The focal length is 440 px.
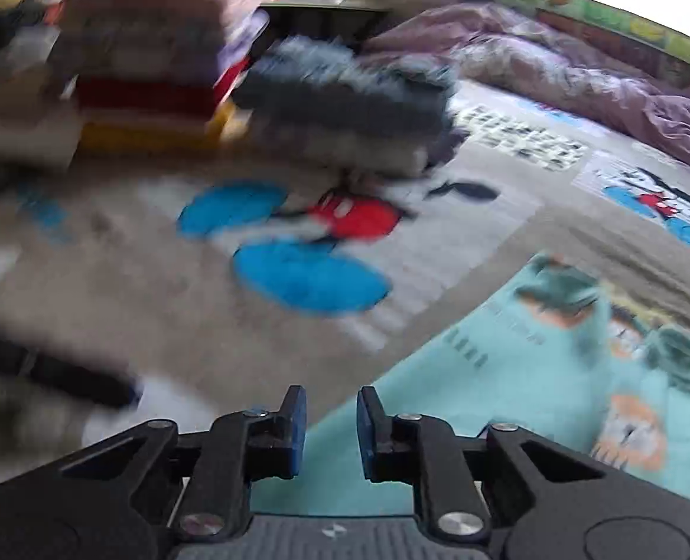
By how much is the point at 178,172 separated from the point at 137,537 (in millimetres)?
429

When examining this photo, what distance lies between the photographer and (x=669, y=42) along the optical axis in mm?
1038

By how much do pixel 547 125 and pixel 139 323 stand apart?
87.3cm

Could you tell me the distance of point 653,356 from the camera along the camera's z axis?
0.252 metres

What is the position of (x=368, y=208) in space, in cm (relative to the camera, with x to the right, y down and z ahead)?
(2.1, -6.5, 39.6)

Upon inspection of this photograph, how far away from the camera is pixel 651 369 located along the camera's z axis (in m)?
0.241

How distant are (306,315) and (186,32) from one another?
312 millimetres

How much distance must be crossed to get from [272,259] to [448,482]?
26.3 cm

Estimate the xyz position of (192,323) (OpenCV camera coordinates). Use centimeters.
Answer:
(-9.2, 2.6, 25.5)

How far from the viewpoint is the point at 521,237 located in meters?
0.389

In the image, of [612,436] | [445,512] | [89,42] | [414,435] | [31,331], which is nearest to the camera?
[445,512]

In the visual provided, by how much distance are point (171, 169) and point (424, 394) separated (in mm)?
359

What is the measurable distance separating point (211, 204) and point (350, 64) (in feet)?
0.741

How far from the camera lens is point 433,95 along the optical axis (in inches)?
16.09

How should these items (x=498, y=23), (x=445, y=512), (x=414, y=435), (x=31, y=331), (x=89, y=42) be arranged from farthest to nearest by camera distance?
(x=498, y=23) → (x=89, y=42) → (x=31, y=331) → (x=414, y=435) → (x=445, y=512)

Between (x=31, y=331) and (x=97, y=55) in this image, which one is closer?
(x=31, y=331)

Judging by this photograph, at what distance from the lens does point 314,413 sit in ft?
0.708

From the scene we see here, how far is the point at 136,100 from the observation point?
16.58 inches

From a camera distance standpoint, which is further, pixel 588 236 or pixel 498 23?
pixel 498 23

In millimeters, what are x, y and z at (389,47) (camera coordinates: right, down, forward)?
(163, -837, 1421)

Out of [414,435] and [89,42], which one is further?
[89,42]

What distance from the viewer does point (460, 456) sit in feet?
0.245

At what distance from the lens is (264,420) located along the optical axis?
9.4cm
